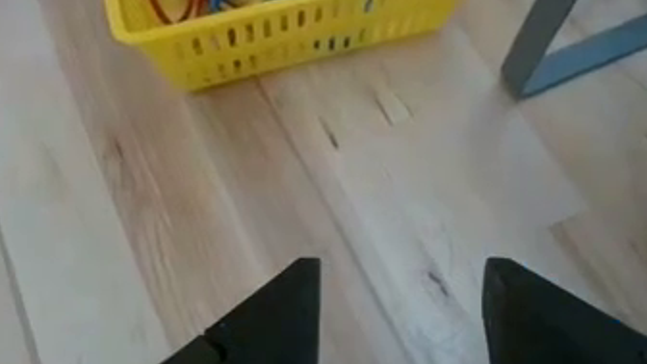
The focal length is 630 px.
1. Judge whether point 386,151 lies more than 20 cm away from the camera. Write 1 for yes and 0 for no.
1
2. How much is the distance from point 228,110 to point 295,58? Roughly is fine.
About 4 cm apart.
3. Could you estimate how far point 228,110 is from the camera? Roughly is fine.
Around 28 cm.
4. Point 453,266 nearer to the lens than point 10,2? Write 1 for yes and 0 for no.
1
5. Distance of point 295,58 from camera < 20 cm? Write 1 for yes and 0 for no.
0
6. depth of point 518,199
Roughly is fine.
Maybe 26 cm.
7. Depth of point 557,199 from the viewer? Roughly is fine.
Estimated at 26 cm.
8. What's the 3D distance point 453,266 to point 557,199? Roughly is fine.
~5 cm
